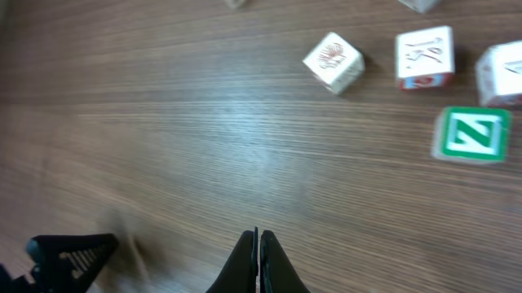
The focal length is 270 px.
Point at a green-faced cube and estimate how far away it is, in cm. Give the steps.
Position in the image: (471, 129)
Edges: (469, 162), (474, 107)
Size in the image = √((474 - 469)² + (162 - 107)²) = 55 px
True size ≈ 3.2 cm
Depth = focal length · true size / size in the image = 270 · 3.2 / 55 = 15.7 cm
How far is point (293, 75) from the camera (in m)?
0.240
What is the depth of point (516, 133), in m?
0.168
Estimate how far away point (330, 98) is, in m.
0.223
